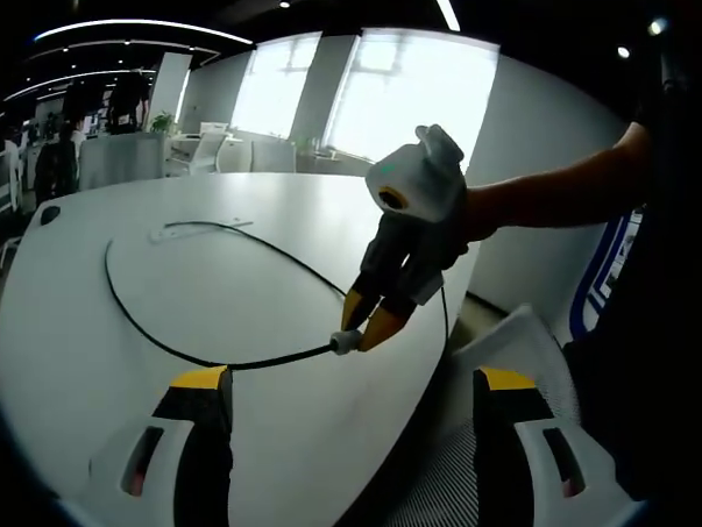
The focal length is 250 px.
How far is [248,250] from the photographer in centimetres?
51.9

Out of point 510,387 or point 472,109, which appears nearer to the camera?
point 510,387

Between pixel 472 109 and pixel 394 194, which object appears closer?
pixel 394 194

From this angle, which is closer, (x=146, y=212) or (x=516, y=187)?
(x=516, y=187)

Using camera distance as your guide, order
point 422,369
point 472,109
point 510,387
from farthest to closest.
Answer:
point 472,109 → point 422,369 → point 510,387

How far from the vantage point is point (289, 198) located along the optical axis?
3.128 ft

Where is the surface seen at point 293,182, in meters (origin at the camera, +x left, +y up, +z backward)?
(0.311, 0.443, -1.268)

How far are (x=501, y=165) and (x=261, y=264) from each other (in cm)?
219.4

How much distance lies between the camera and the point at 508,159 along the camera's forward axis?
173.4cm

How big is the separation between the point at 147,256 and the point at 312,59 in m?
3.85

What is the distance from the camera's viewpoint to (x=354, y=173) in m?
2.81

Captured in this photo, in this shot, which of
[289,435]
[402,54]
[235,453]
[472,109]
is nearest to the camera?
[235,453]

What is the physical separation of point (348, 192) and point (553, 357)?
1322 millimetres

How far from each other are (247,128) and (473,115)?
383.1 cm

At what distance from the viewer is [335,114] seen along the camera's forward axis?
2.83 meters

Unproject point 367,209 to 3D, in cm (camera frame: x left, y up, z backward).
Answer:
(-7.6, 25.1, -113.5)

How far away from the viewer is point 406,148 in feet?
0.60

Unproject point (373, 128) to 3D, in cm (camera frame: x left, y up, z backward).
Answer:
(-25.9, 159.3, -259.6)

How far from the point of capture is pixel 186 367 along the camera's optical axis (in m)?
0.24

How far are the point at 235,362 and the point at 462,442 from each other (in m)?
0.30

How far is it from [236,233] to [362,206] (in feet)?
2.37

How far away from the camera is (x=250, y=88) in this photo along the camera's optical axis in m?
3.59

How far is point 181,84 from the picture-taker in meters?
3.80
